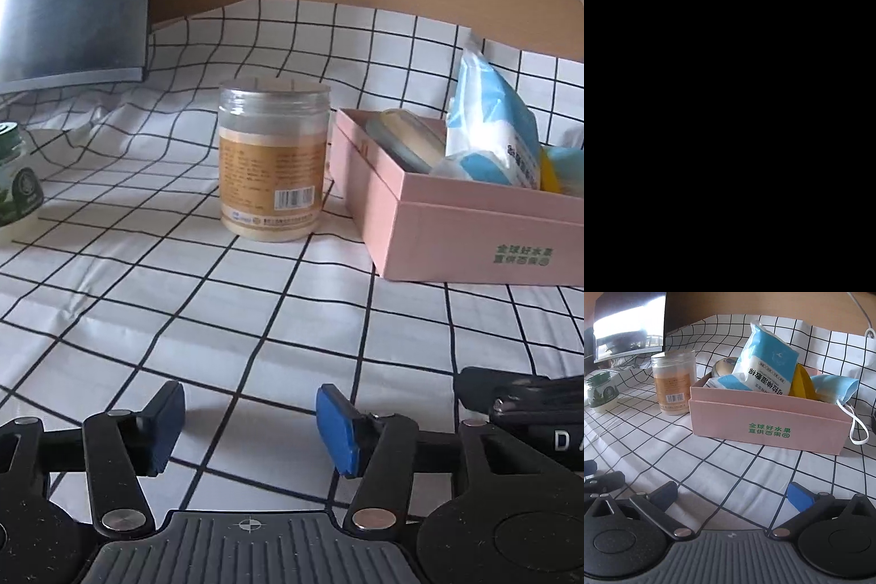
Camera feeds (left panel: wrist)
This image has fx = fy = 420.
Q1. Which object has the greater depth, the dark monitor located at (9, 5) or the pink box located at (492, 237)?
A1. the dark monitor

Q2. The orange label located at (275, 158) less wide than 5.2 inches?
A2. yep

